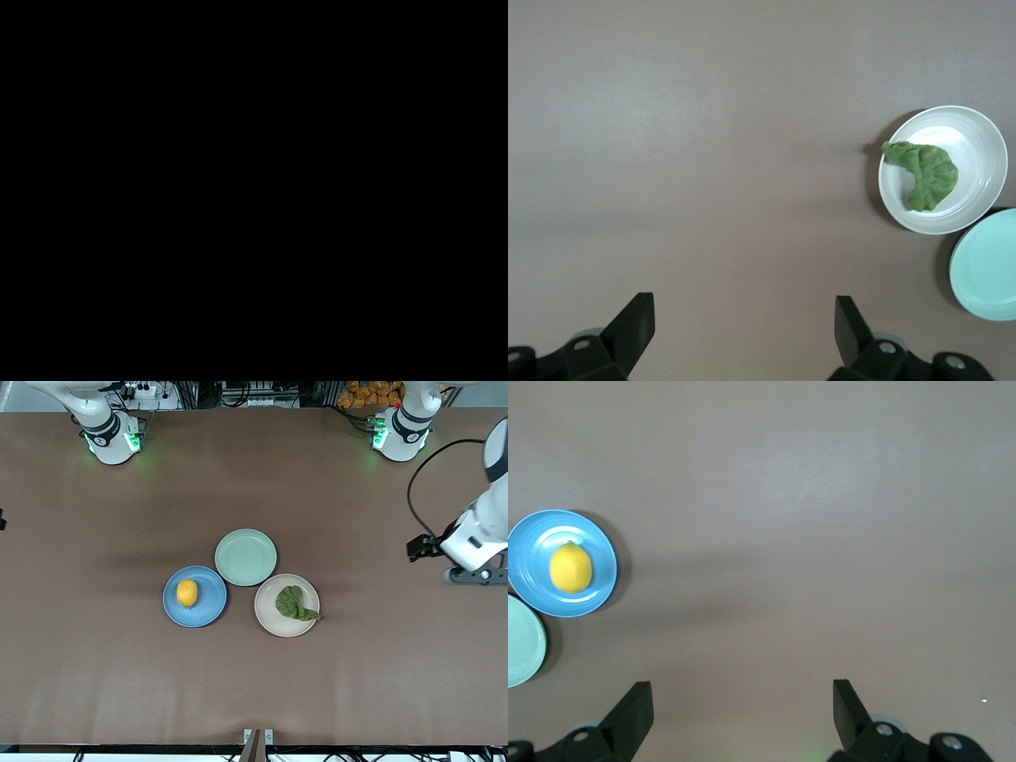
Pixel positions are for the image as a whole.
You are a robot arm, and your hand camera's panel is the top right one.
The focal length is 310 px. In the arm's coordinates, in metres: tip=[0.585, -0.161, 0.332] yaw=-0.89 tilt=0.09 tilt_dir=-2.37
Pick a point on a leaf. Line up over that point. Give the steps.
Leaf: pixel (924, 174)
Where the gripper would land: (756, 195)
Offset right in the picture ~ 0.263 m
Offset up in the picture ~ 0.030 m
Picture right, in the arm's axes = (cos(yaw), sin(yaw)) = (cos(-0.89), sin(-0.89)) = (0.629, -0.777)
Picture up, in the arm's axes = (-sin(yaw), cos(yaw)) = (0.777, 0.629)
Move = offset right * picture right + offset up * picture up = 0.263 * (0.629, -0.777) + 0.030 * (0.777, 0.629) = (0.189, -0.185) m
Target = tip + move = (0.585, -0.161) + (0.189, -0.185) = (0.774, -0.346) m
Distance to move = sqrt(0.189**2 + (-0.185)**2) = 0.264 m
Lined up before moving (within 0.02 m)? 0.264 >= 0.02, so no
